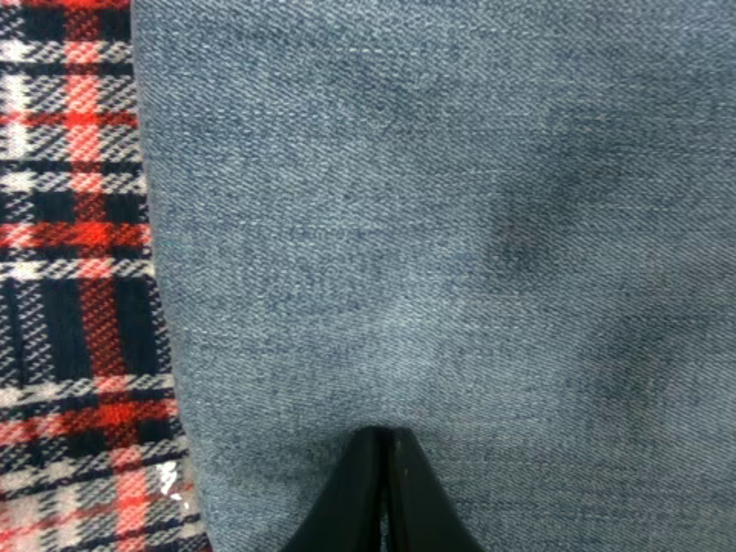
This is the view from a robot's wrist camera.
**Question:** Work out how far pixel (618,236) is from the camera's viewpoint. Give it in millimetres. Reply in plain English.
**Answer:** Pixel (618,236) appears at a camera distance of 92 mm.

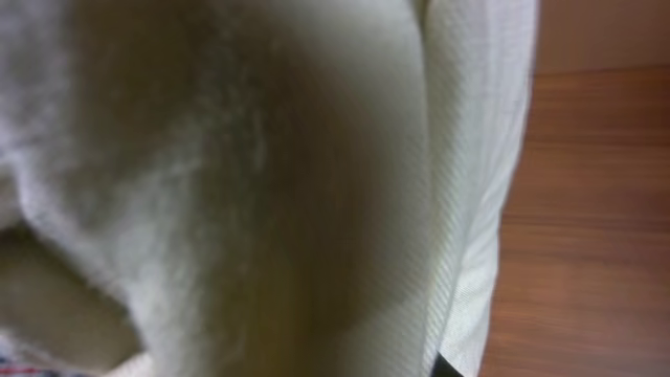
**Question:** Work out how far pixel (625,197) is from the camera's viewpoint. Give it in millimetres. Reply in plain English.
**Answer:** Pixel (625,197) appears at a camera distance of 431 mm.

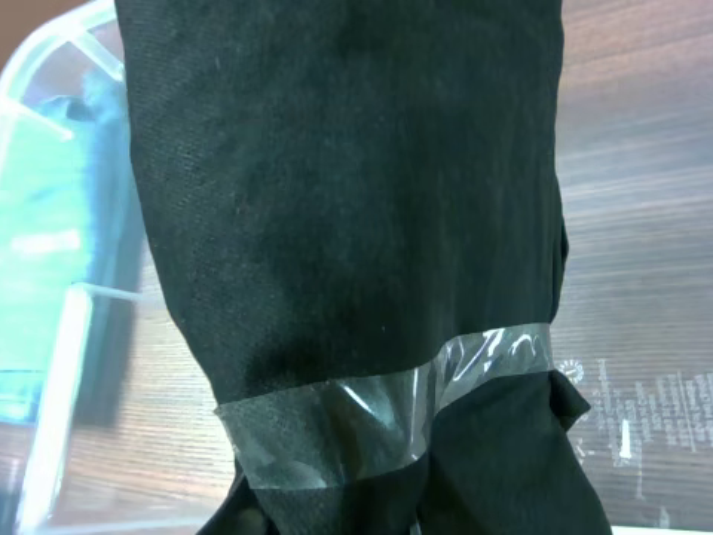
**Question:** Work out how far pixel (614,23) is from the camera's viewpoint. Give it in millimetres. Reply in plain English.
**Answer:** Pixel (614,23) appears at a camera distance of 238 mm.

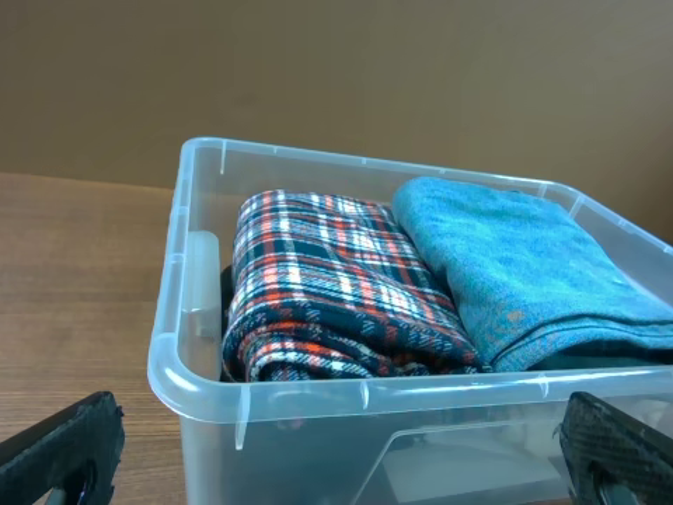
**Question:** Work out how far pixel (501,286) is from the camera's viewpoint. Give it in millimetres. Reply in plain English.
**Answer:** Pixel (501,286) appears at a camera distance of 248 mm.

